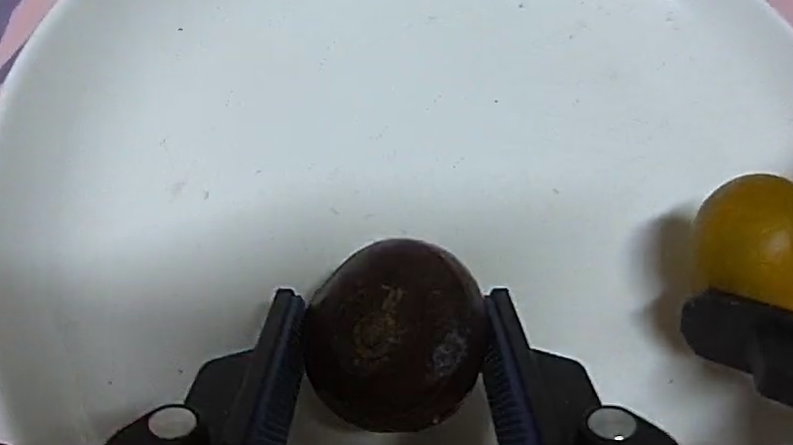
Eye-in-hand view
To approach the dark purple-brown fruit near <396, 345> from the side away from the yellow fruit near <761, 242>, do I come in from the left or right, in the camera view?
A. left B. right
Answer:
A
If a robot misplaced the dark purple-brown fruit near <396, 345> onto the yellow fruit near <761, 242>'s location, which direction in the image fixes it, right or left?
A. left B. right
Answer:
A
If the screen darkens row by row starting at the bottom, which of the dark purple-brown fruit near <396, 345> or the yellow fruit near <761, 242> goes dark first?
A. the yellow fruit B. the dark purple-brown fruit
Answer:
B
